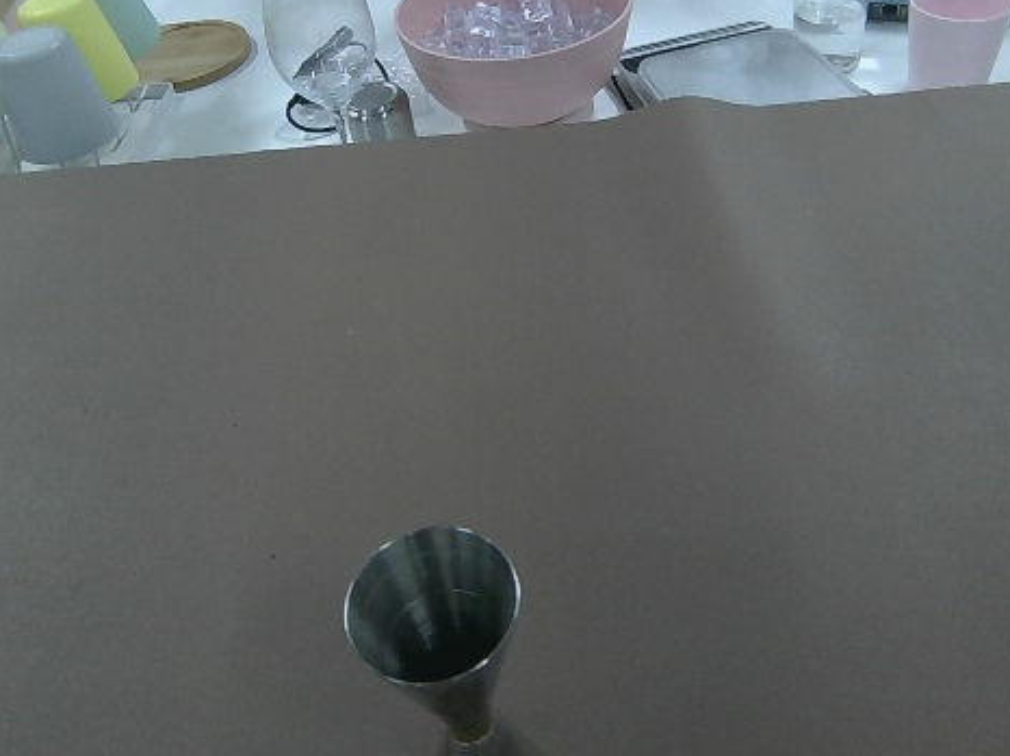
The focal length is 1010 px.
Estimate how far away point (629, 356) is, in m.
0.487
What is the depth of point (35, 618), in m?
0.413
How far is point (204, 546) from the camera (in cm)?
43.1
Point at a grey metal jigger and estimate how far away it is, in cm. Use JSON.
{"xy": [432, 603], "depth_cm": 29.4}
